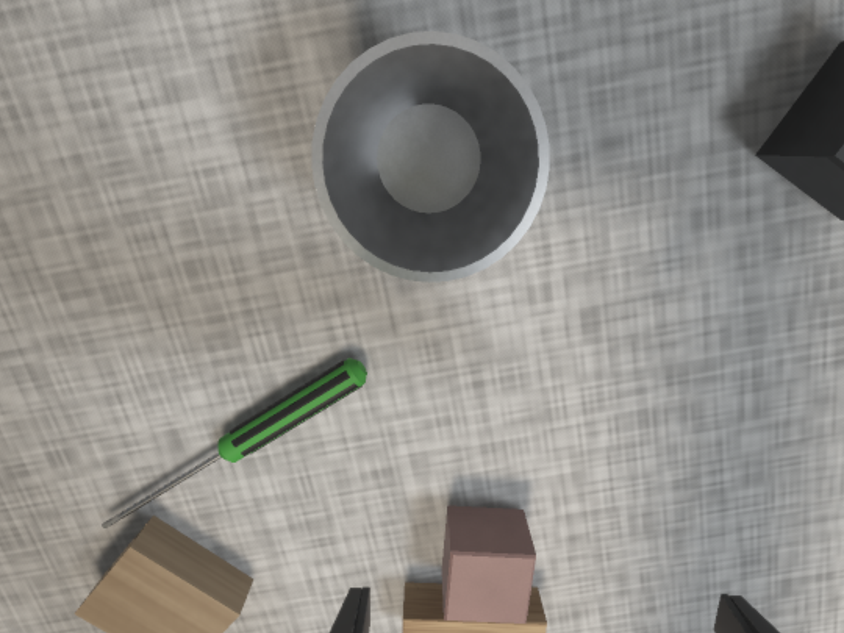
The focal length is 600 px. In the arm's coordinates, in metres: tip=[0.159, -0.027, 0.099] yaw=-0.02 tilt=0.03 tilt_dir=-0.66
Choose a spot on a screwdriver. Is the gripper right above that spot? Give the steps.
Screwdriver: at (272, 422)
Where the gripper would land: (492, 411)
Gap right in the picture: about -0.096 m
Gap up in the picture: about -0.001 m
Picture right, in the arm's axes = (cos(yaw), sin(yaw)) = (cos(-0.02), sin(-0.02)) = (1.000, -0.020)
Picture up, in the arm's axes = (-sin(yaw), cos(yaw)) = (0.020, 1.000)
Move = gap right * picture right + gap up * picture up = -0.096 * (1.000, -0.020) + (-0.001) * (0.020, 1.000) = (-0.096, 0.001) m
Goal = tip + move = (0.159, -0.027) + (-0.096, 0.001) = (0.063, -0.026) m
Distance to move = sqrt((-0.096)^2 + 0.001^2) = 0.096 m
Lined up (within 0.02 m)? 0.096 >= 0.02, so no
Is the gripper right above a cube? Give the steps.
Cube: at (486, 565)
Where the gripper would land: (492, 411)
Gap right in the picture: about -0.003 m
Gap up in the picture: about -0.056 m
Picture right, in the arm's axes = (cos(yaw), sin(yaw)) = (cos(-0.02), sin(-0.02)) = (1.000, -0.020)
Picture up, in the arm's axes = (-sin(yaw), cos(yaw)) = (0.020, 1.000)
Move = gap right * picture right + gap up * picture up = -0.003 * (1.000, -0.020) + (-0.056) * (0.020, 1.000) = (-0.004, -0.056) m
Goal = tip + move = (0.159, -0.027) + (-0.004, -0.056) = (0.155, -0.083) m
Distance to move = sqrt((-0.004)^2 + (-0.056)^2) = 0.056 m
Lined up (within 0.02 m)? 0.056 >= 0.02, so no
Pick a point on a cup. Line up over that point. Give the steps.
Cup: at (430, 157)
Where the gripper would land: (492, 411)
Gap right in the picture: about -0.030 m
Gap up in the picture: about 0.109 m
Picture right, in the arm's axes = (cos(yaw), sin(yaw)) = (cos(-0.02), sin(-0.02)) = (1.000, -0.020)
Picture up, in the arm's axes = (-sin(yaw), cos(yaw)) = (0.020, 1.000)
Move = gap right * picture right + gap up * picture up = -0.030 * (1.000, -0.020) + 0.109 * (0.020, 1.000) = (-0.028, 0.110) m
Goal = tip + move = (0.159, -0.027) + (-0.028, 0.110) = (0.131, 0.083) m
Distance to move = sqrt((-0.028)^2 + 0.110^2) = 0.114 m
Lined up before moving (within 0.02 m)? 0.114 >= 0.02, so no
